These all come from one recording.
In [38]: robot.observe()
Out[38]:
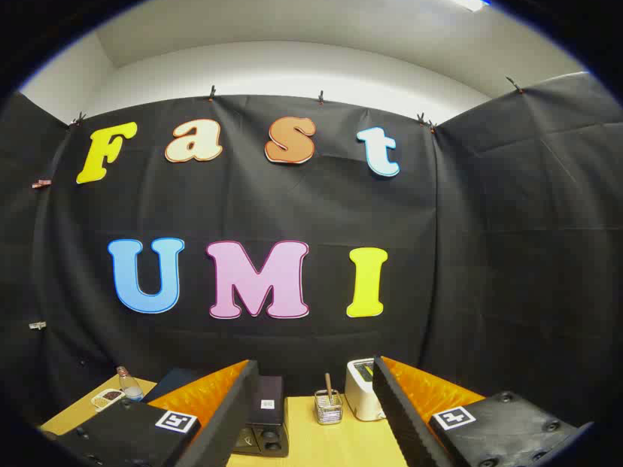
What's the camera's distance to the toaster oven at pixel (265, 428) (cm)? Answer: About 34.8 cm.
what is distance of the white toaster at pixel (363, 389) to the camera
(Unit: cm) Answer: About 54.9 cm.
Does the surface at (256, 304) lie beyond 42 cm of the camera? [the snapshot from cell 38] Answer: Yes.
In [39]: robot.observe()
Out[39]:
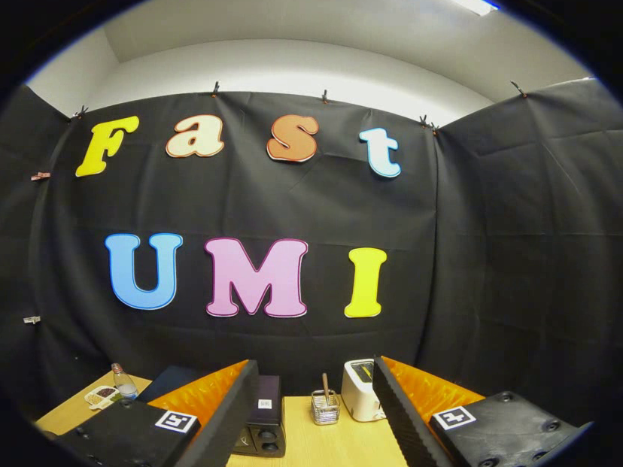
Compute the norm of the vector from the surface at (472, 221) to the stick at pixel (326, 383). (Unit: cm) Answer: About 91.0 cm.
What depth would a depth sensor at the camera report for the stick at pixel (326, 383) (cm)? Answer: About 64.8 cm.
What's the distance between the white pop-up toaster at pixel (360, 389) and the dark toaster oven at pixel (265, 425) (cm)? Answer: About 31.9 cm.
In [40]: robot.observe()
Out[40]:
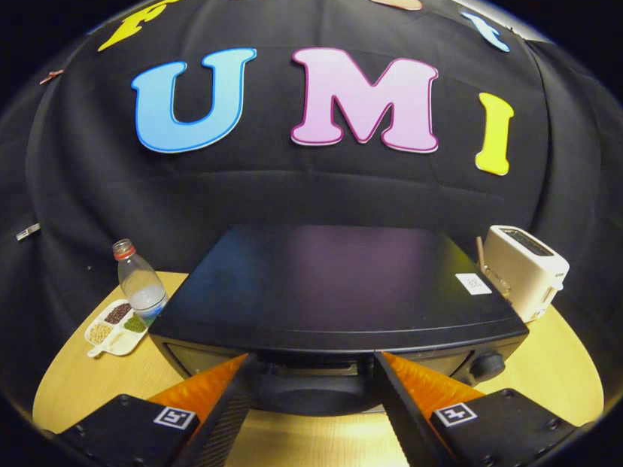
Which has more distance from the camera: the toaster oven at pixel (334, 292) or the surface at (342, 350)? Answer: The toaster oven at pixel (334, 292).
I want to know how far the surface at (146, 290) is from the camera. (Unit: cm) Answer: About 27.3 cm.
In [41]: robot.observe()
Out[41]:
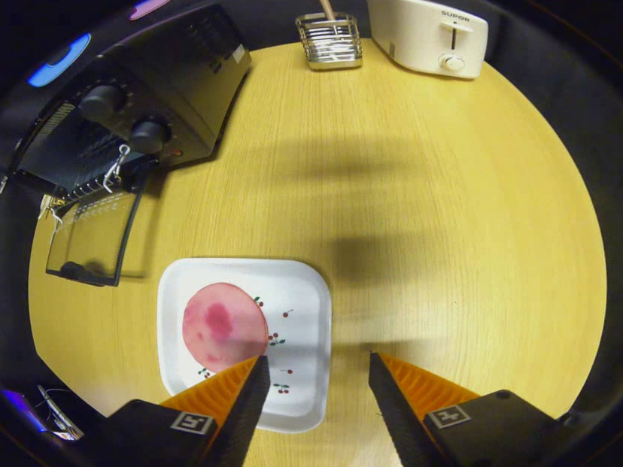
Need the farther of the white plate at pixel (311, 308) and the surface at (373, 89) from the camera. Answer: The surface at (373, 89).
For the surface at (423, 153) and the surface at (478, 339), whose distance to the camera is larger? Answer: The surface at (423, 153).
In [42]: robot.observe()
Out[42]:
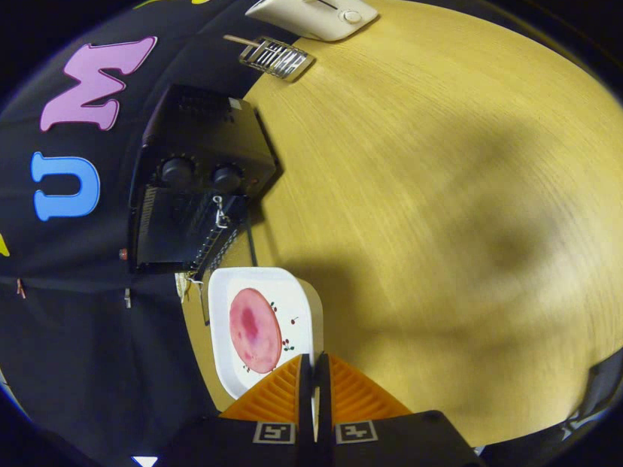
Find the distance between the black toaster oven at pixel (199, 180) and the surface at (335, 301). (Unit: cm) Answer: About 23.1 cm.
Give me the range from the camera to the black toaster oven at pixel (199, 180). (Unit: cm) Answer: About 27.4 cm.
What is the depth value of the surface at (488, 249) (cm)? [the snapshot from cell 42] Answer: About 14.6 cm.
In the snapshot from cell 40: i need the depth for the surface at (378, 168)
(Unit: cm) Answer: About 58.2 cm.
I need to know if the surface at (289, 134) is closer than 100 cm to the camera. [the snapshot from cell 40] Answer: Yes.
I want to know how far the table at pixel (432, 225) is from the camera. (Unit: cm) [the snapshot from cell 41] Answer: About 17.5 cm.
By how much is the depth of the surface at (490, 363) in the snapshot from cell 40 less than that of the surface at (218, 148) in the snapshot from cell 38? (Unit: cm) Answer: 72.1 cm.
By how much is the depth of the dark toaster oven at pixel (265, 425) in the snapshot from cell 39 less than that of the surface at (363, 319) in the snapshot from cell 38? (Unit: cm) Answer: 51.4 cm.
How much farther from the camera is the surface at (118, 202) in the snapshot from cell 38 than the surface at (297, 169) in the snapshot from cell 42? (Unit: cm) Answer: 43.4 cm.
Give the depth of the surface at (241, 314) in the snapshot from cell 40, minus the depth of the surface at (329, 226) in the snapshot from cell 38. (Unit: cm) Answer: -72.3 cm.
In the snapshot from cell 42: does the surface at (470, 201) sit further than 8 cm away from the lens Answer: Yes.
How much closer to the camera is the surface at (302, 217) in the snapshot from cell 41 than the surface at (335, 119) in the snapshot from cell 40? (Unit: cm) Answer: 33.4 cm.
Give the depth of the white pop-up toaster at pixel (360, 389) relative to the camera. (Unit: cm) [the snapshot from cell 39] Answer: About 54.9 cm.
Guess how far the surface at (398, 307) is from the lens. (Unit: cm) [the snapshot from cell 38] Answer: About 89.5 cm.
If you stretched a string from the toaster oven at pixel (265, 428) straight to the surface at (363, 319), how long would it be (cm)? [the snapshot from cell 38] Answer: About 60.9 cm.
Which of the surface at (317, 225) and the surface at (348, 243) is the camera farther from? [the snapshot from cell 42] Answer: The surface at (317, 225).
